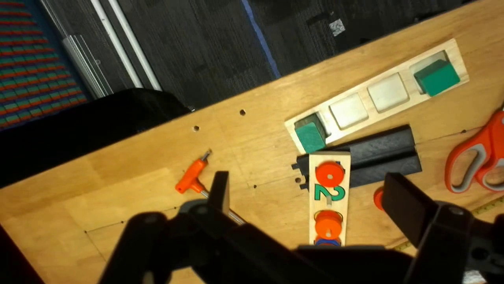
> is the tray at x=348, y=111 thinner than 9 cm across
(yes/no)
Yes
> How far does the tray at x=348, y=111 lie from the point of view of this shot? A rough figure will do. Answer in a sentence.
The camera is separated from the tray at x=348, y=111 by 15 in.
